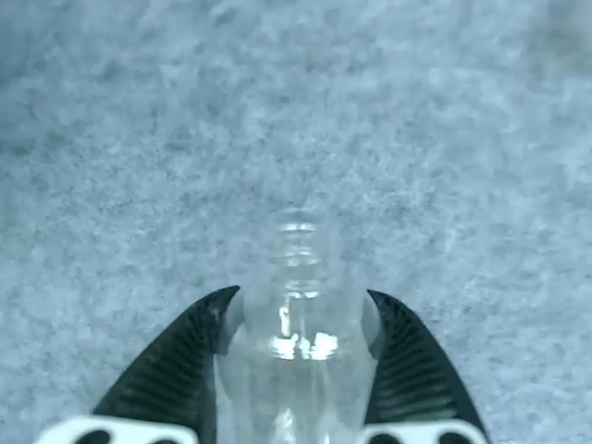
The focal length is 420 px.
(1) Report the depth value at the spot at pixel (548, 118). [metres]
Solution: 0.111 metres
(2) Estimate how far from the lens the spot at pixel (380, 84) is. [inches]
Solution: 4.3 inches
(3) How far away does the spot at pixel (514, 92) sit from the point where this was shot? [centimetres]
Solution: 10.8 centimetres
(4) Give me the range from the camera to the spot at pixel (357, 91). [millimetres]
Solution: 109 millimetres
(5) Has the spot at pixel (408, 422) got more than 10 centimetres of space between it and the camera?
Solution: No
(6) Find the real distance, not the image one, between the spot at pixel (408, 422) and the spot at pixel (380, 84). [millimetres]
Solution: 79 millimetres
